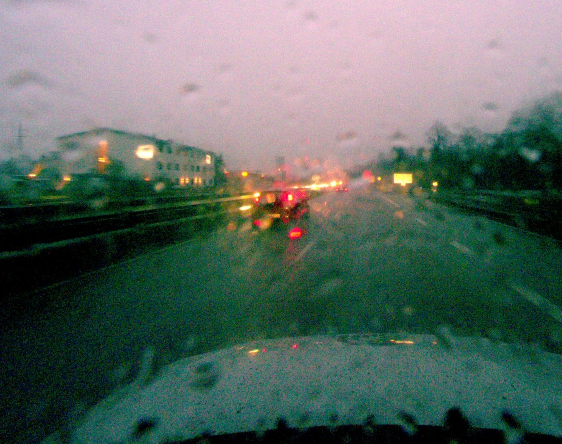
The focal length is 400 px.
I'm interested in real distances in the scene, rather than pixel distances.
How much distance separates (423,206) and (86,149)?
57207 mm

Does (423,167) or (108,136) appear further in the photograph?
(108,136)

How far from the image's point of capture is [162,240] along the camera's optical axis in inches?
488

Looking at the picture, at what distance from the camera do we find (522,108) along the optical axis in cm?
3040

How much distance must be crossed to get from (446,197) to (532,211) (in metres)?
56.4

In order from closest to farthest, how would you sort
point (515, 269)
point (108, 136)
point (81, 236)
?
1. point (515, 269)
2. point (81, 236)
3. point (108, 136)

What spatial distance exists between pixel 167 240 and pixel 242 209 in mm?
2258

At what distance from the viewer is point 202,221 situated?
16.9 metres

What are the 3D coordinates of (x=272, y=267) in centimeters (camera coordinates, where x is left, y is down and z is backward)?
(9, 81, -773)

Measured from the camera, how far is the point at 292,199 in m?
13.1

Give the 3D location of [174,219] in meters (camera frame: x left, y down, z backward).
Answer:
(3.47, -0.12, -14.88)

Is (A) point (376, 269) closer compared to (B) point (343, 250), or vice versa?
(A) point (376, 269)

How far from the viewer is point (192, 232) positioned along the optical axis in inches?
556

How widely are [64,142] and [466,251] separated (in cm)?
7845

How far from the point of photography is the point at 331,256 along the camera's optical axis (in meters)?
8.56

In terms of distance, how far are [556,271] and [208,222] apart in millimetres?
12295

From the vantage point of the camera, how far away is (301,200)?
13.0 meters

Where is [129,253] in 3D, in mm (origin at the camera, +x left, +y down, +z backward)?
(3500, 691, -10764)

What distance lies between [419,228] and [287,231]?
55.4 meters

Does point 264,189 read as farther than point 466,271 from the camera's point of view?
Yes

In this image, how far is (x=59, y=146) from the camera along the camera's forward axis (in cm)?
7533

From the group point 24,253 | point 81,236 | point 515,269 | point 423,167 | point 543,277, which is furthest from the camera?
point 423,167

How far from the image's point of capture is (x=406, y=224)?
6399 centimetres
